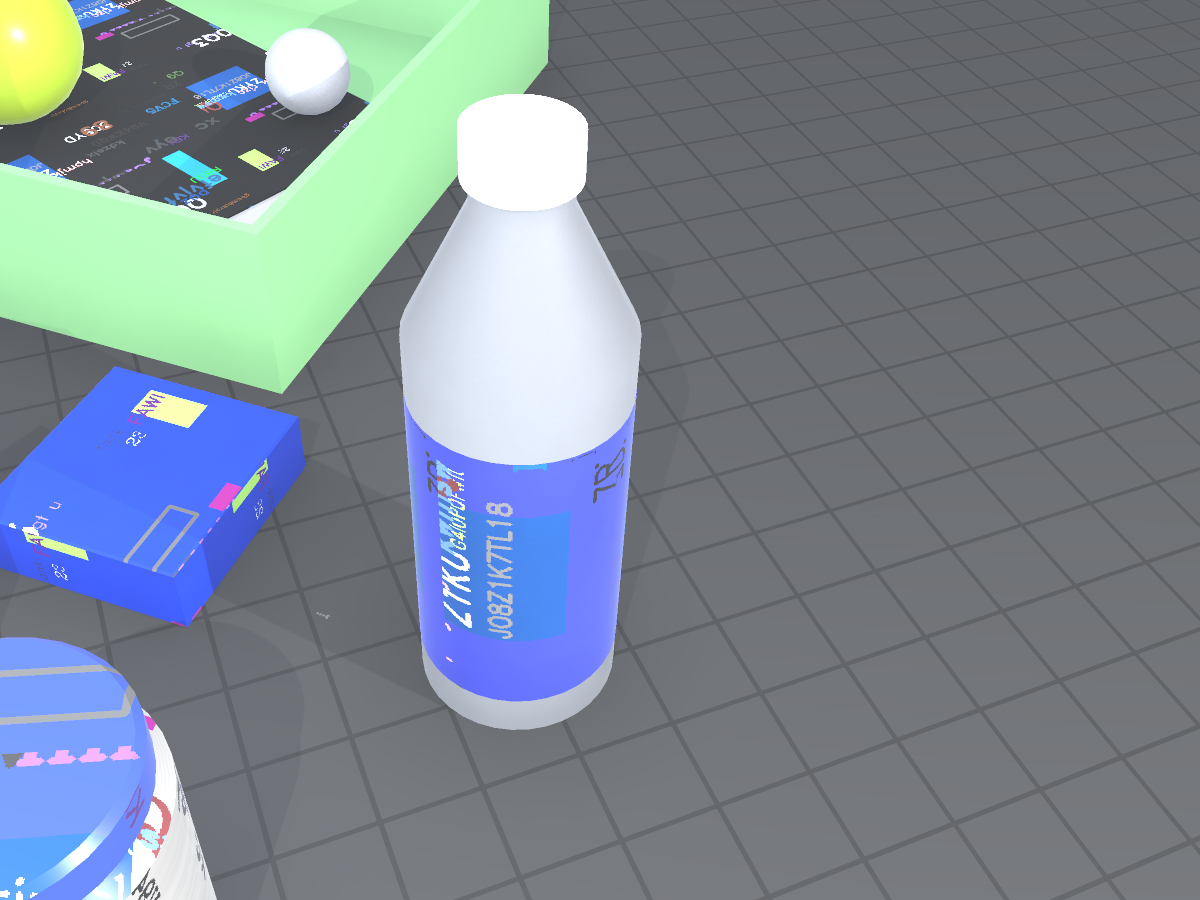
In this image, the depth of the bottle at [519, 426] is roughly 12.7 inches.
The spot at [650, 548] lies at roughly 18.5 inches from the camera.
The distance from the camera to the ball at [307, 71] is 23.9 inches.
In the real scene, the ball at [307, 71] and the bottle at [519, 426] are separated by 13.8 inches, point to point.
Of the two, the spot at [163, 888] and the spot at [209, 475], the farther is the spot at [209, 475].
Comparing the spot at [994, 844] and the spot at [386, 96], the smaller distance from the camera belongs to the spot at [994, 844].
Checking the spot at [497, 5] against the spot at [149, 494], the farther from the camera turns out to be the spot at [497, 5].
